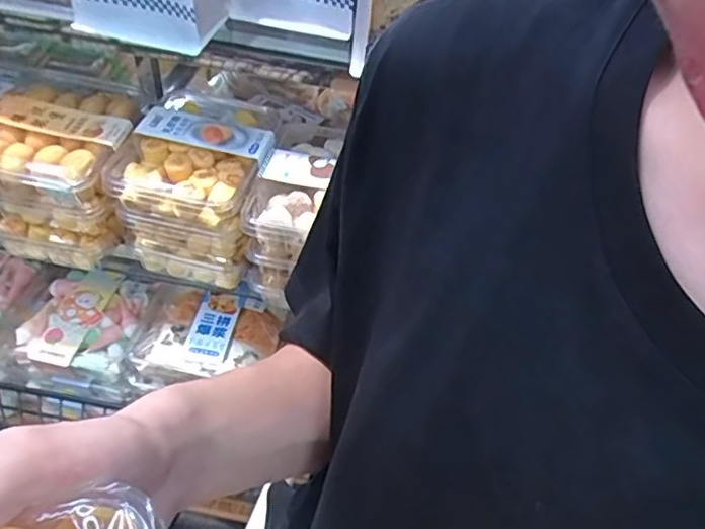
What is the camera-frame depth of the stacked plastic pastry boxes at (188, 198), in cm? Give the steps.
Opposite edges: (198, 115), (160, 274)
Physical span across the line of sight ≈ 21.7 cm
Span in pixels = sqrt((198 - 160)^2 + (274 - 115)^2) = 163 px
Focal length ≈ 600 px
Distance from the camera = focal length * physical span / span in pixels = 600 * 21.7 / 163 = 79.9 cm
